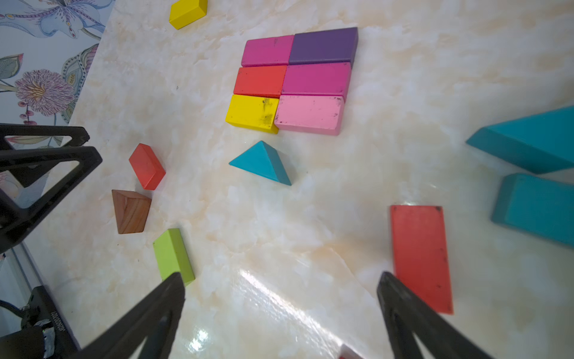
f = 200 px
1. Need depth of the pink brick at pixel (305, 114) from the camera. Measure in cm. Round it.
I'd say 18 centimetres.
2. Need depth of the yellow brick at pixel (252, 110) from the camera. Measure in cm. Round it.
I'd say 21 centimetres.
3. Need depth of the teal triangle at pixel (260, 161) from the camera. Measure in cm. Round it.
I'd say 18 centimetres.
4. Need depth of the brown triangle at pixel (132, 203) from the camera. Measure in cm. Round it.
I'd say 25 centimetres.
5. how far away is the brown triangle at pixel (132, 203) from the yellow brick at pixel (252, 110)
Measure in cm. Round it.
About 19 centimetres.
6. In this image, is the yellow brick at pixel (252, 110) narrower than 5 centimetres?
Yes.
